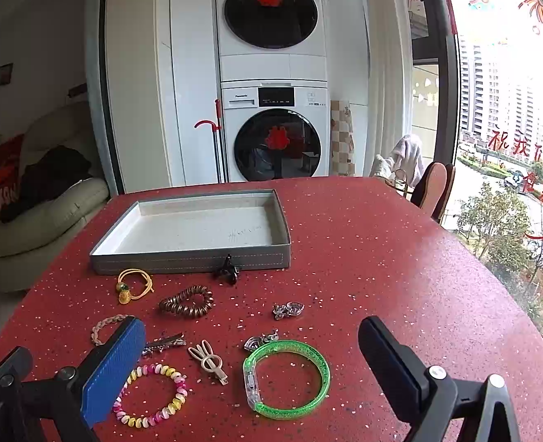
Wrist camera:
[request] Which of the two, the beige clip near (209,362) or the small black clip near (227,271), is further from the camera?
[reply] the small black clip
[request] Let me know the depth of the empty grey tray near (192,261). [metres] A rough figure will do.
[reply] 0.31 m
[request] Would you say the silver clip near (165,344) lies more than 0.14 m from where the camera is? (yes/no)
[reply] yes
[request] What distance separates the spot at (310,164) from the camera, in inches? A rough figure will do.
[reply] 57 in
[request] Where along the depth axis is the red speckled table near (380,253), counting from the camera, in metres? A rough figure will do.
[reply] 0.35 m
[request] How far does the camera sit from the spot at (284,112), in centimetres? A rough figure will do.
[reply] 131 cm
